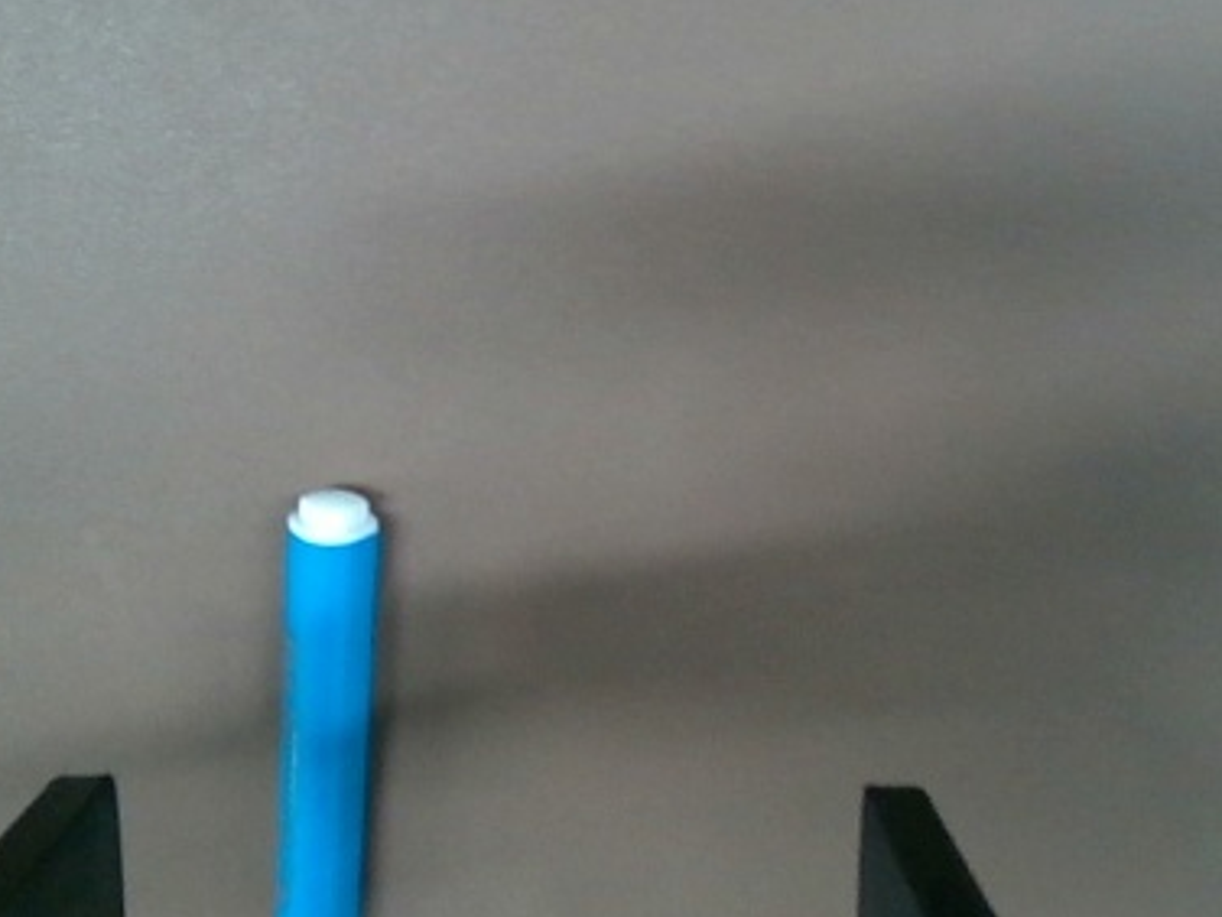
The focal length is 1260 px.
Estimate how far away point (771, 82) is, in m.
0.214
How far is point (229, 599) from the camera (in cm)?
23.2
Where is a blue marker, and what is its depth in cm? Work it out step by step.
Pixel: (336, 538)
Edges: (282, 810), (366, 812)
Span in pixels = √((366 − 282)² + (812 − 810)²) = 84 px
True span ≈ 1.5 cm
Depth = focal length × true span / span in pixels = 1260 × 1.5 / 84 = 22.5 cm
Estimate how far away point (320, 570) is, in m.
0.219
